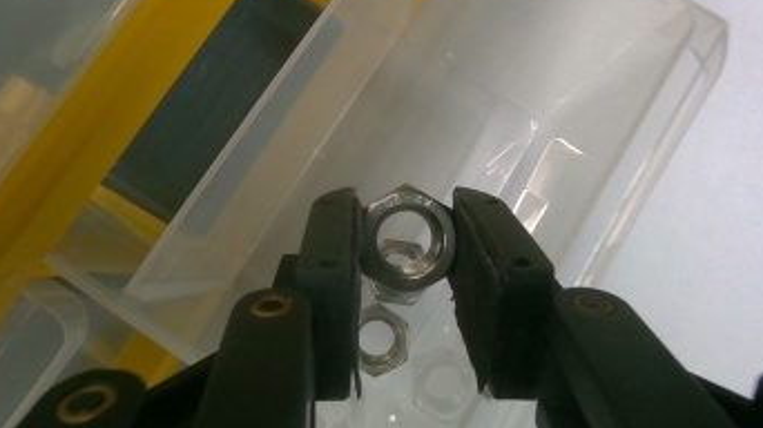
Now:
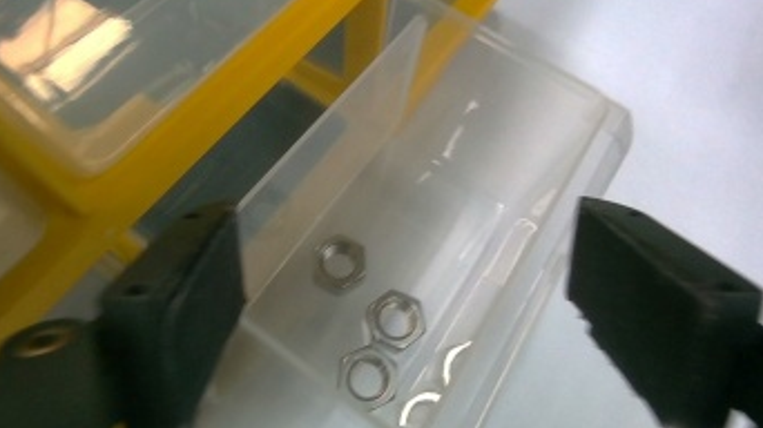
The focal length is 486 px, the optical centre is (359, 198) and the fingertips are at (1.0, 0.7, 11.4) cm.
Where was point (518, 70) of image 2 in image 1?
out of view
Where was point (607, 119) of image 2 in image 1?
[695, 33]
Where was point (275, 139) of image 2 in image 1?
[259, 53]
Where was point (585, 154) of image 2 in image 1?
[663, 85]
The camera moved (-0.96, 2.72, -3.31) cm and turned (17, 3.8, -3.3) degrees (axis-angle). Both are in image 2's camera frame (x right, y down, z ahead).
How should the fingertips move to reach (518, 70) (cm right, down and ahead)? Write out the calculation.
In image 1: out of view, so can't triangulate
Estimated depth ≈ 15.7 cm
Right of the camera = (x - centre x) * depth / focal length = (518 - 359) * 15.7 / 486 = 5.1 cm
Down from the camera = (y - centre y) * depth / focal length = (70 - 198) * 15.7 / 486 = -4.1 cm
Offset = (right, down, depth) - fingertips = (5.1, -4.1, 15.7) - (1.0, 0.7, 11.4) = (4.1, -4.8, 4.3) cm
Between the fingers? no
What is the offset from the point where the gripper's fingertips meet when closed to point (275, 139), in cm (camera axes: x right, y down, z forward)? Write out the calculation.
In image 1: (259, 53)
Lens distortion: small
Without the rotation = (259, 53) rotated by (-17, -3.8, 3.3) degrees = (234, 194)
Disparity in y = 194 - 139 = 55 px
Pixels from centre = 194 - 198 = -4 px
Depth = (focal length * move down - pixels from centre * move ahead) / disparity = (486 * 2.72 - (-4) * (-3.31)) / 55 = (1321.92 - 13.24) / 55 = 1308.68 / 55 = 23.8 cm
Right of the camera = (x - centre x) * depth / focal length = (275 - 359) * 23.8 / 486 = -4.1 cm
Down from the camera = (y - centre y) * depth / focal length = (139 - 198) * 23.8 / 486 = -2.9 cm
Offset = (right, down, depth) - fingertips = (-4.1, -2.9, 23.8) - (1.0, 0.7, 11.4) = (-5.1, -3.6, 12.4) cm
Between the fingers? no
